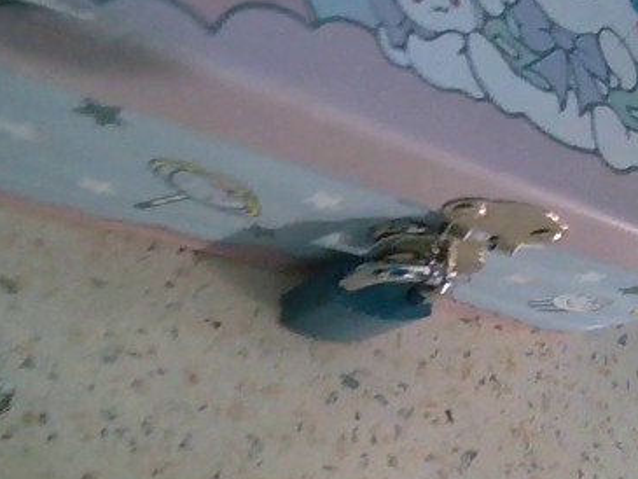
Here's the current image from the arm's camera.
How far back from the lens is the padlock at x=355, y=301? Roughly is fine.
Depth: 0.13 metres.
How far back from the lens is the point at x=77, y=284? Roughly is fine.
Depth: 0.14 metres.
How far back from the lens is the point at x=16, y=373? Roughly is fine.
Depth: 0.13 metres.
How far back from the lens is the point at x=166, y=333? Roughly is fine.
Depth: 0.14 metres.
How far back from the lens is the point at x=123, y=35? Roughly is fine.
Depth: 0.08 metres.
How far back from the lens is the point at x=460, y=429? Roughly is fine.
Depth: 0.17 metres.
